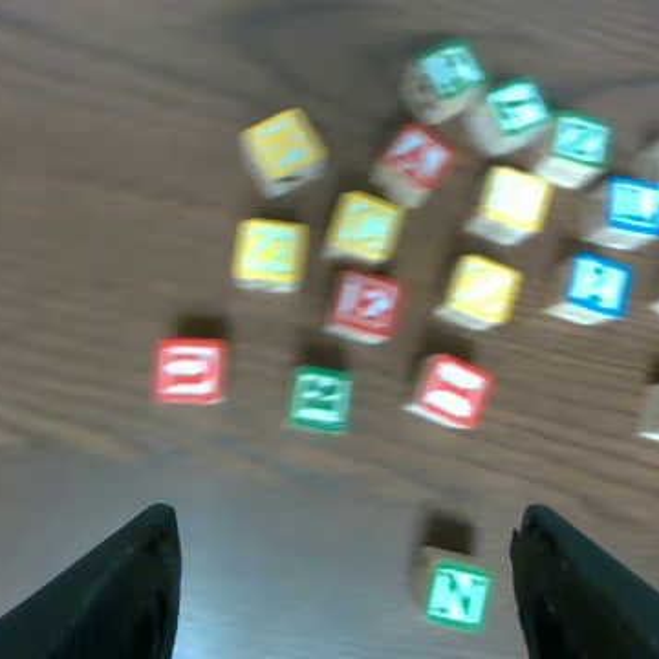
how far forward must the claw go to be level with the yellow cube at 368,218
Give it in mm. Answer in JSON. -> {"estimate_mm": 233}
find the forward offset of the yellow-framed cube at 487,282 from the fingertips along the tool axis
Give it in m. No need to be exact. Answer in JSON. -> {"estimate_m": 0.22}
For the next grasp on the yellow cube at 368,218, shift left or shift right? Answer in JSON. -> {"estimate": "right"}
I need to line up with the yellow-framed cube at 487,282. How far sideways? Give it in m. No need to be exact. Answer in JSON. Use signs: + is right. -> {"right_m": 0.08}
